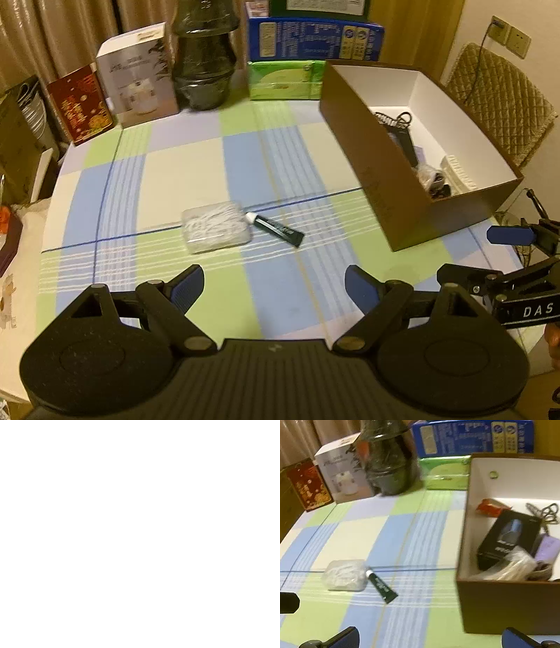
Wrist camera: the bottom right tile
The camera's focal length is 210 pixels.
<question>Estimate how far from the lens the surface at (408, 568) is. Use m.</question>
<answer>Approximately 0.385 metres.</answer>
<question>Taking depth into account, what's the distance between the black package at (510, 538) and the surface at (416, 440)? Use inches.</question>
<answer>My estimate is 13.1 inches.</answer>
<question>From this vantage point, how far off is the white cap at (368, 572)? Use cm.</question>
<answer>Looks like 38.6 centimetres.</answer>
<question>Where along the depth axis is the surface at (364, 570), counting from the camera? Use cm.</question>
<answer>Roughly 38.6 centimetres from the viewpoint.</answer>
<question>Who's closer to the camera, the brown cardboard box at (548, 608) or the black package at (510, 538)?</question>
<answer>The brown cardboard box, I think.</answer>
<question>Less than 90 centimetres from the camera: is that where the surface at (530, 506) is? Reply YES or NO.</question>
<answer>YES</answer>
